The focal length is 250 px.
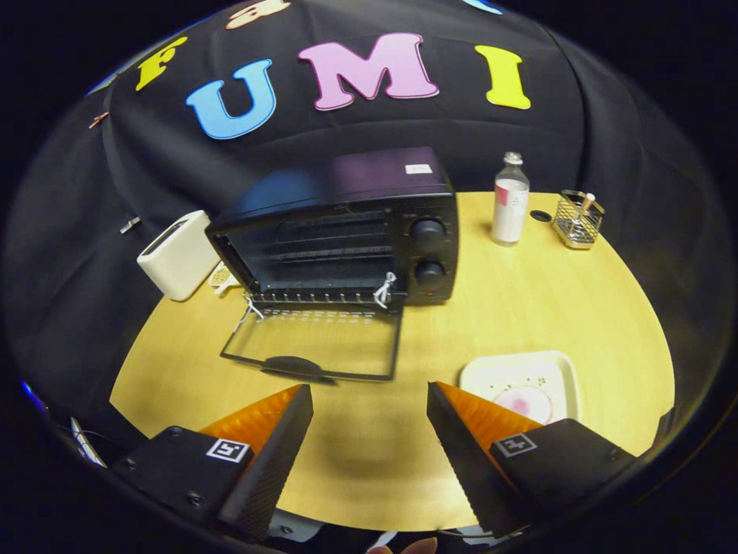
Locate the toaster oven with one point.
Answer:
[343,231]

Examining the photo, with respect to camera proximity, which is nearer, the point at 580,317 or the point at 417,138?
the point at 580,317

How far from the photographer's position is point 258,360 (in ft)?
1.046

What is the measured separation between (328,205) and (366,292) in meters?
0.145

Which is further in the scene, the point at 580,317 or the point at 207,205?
the point at 207,205

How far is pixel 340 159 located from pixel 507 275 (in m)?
0.356

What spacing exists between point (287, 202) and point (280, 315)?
0.232 m

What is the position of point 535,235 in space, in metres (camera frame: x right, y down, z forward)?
(0.345, -0.104, 0.435)

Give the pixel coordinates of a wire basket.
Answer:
(577, 219)

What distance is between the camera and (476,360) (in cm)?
27.3

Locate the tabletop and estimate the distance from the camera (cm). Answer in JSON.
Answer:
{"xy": [543, 300], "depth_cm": 31.5}

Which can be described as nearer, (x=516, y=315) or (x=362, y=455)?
(x=362, y=455)

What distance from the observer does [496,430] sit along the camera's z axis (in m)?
0.075

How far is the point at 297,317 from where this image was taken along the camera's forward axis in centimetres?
40.7

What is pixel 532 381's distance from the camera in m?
0.231

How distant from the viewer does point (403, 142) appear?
2.047 feet

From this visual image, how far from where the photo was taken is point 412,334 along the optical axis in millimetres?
339

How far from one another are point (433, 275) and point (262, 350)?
29.5 cm

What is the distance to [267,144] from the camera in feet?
2.054

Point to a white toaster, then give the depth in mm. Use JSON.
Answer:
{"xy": [177, 254], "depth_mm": 471}

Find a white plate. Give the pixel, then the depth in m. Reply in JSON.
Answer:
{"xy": [554, 369], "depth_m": 0.230}

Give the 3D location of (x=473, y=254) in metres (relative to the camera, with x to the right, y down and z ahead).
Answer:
(0.192, -0.049, 0.436)

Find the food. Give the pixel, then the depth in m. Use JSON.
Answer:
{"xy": [523, 400], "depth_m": 0.216}
